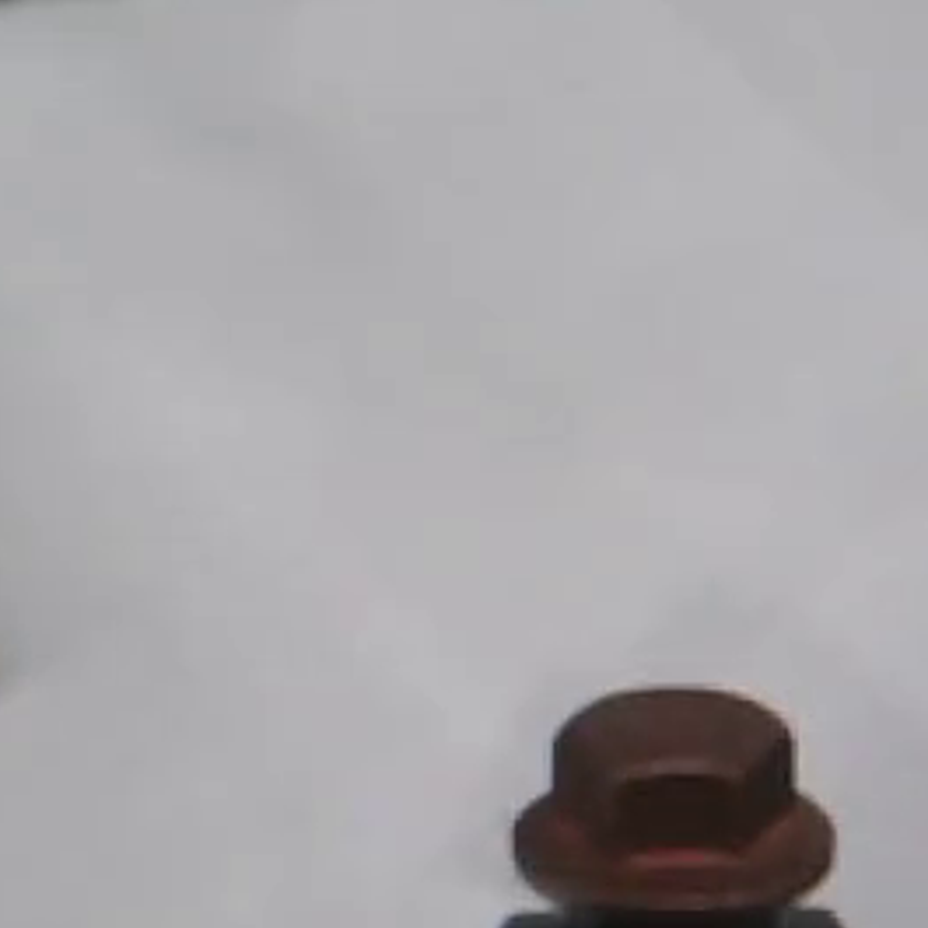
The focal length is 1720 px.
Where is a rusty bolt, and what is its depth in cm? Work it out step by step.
Position in the image: (674, 807)
Edge pixels: (541, 800), (807, 800)
Size in pixels = 807 − 541 = 266 px
True size ≈ 1.6 cm
Depth = focal length × true size / size in pixels = 1720 × 1.6 / 266 = 10.3 cm
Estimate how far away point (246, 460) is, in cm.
52.8
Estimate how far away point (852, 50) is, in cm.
63.3
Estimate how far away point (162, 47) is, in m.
0.656
